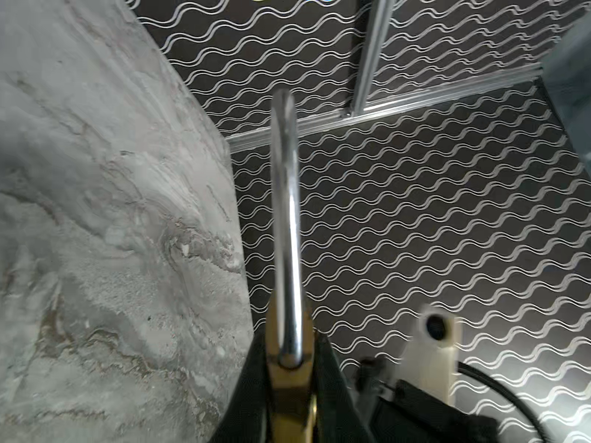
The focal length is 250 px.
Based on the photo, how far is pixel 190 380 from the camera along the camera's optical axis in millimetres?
325

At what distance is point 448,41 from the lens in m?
0.568

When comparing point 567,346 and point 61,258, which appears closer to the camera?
point 61,258

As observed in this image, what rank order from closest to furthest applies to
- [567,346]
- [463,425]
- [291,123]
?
1. [291,123]
2. [463,425]
3. [567,346]

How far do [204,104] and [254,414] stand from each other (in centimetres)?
65.5

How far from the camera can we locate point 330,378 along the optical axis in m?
0.068

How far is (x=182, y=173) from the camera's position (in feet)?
1.301

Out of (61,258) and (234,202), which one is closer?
(61,258)

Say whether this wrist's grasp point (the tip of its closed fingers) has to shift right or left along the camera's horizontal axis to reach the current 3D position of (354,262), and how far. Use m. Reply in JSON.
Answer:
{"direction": "right", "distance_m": 0.159}

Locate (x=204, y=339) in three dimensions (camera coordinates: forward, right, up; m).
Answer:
(0.377, -0.136, -0.163)

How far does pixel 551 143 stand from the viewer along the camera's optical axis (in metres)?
0.675

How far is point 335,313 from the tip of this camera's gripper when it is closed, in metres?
0.594

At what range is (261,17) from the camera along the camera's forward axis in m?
0.427

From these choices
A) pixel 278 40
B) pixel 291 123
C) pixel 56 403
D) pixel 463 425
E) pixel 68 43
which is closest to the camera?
pixel 291 123

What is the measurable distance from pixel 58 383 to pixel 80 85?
9.07 inches

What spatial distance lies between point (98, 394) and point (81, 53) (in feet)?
0.934

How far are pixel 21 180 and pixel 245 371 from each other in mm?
209

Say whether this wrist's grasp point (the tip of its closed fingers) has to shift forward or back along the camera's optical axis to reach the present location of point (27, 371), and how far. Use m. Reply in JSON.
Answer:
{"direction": "forward", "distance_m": 0.059}

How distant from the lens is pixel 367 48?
19.71 inches

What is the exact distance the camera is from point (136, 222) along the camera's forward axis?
272 mm

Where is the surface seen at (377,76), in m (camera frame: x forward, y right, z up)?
(0.626, 0.212, 0.353)

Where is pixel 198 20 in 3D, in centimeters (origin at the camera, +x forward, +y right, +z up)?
(40.6, -16.5, 32.1)

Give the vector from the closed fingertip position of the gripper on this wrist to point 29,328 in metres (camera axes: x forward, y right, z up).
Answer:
(0.062, -0.166, -0.017)

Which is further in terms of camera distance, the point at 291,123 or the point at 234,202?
the point at 234,202

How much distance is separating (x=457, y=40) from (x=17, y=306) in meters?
0.827

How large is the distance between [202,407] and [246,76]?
574 mm

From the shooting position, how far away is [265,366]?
6.9 cm
